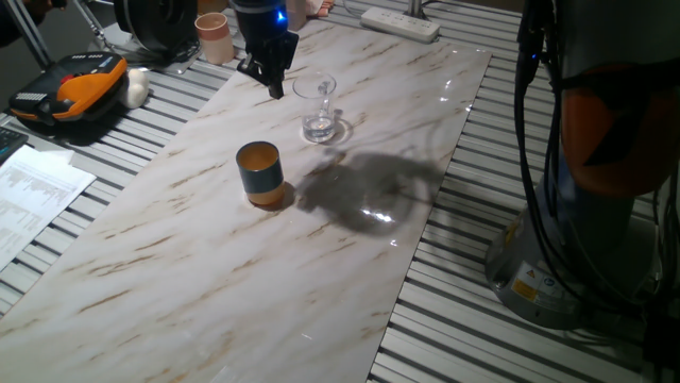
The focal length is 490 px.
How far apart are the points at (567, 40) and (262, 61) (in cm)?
44.5
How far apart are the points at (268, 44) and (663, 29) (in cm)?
51.6
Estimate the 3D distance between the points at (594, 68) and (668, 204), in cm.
16.8
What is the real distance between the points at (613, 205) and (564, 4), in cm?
21.3
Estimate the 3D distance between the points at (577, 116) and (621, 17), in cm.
9.8
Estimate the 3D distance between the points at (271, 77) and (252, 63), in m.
0.05
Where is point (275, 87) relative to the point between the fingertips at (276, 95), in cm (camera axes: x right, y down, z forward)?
0.2, -0.7, -2.8
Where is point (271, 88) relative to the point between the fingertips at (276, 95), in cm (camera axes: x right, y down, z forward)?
-0.5, -0.4, -3.1
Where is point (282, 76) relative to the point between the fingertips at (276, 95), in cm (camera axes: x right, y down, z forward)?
1.3, -2.6, -3.0
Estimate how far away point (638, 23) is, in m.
0.44
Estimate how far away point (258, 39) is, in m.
0.72
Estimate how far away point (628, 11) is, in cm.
43.7
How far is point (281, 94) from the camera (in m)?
0.84
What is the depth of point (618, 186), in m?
0.50
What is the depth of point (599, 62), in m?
0.47
